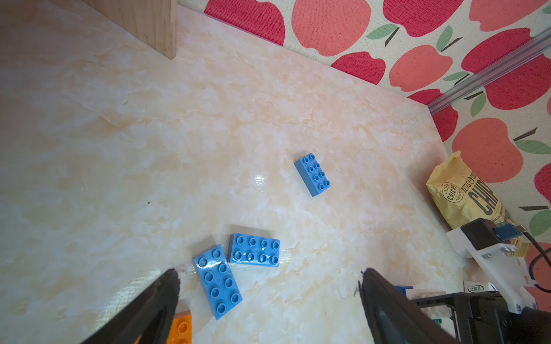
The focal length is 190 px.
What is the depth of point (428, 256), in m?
0.40
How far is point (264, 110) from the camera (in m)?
0.36
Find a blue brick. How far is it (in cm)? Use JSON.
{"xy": [224, 297], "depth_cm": 21.0}
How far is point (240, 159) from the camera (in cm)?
29.9
